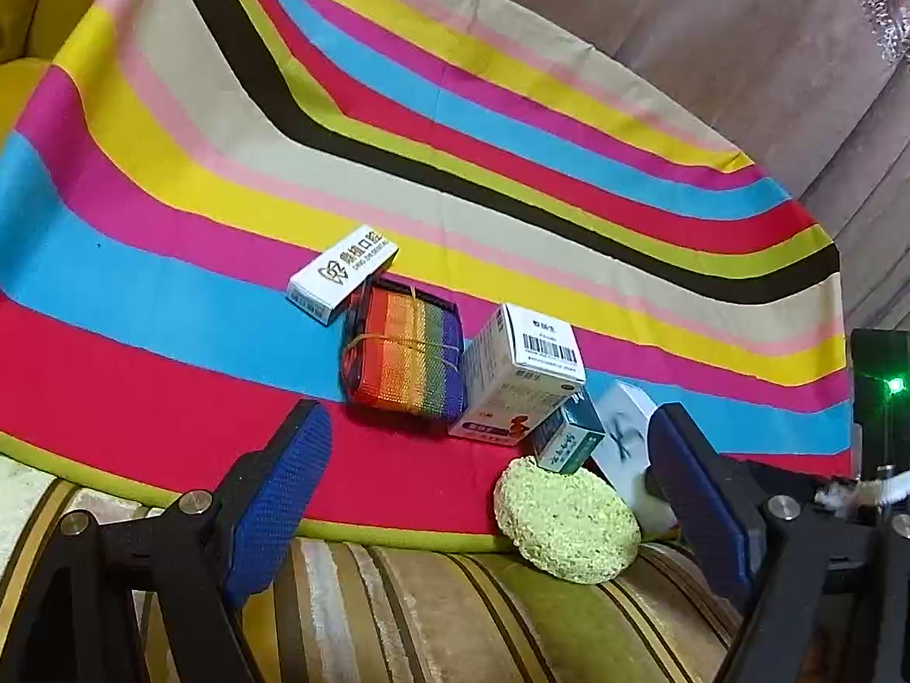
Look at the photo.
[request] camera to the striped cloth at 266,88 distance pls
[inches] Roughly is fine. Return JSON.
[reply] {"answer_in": 13}
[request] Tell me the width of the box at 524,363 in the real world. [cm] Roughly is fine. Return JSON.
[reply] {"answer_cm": 6}
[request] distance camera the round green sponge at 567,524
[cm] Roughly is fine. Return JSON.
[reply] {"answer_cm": 19}
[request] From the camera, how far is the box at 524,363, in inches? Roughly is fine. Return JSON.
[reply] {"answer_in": 8}
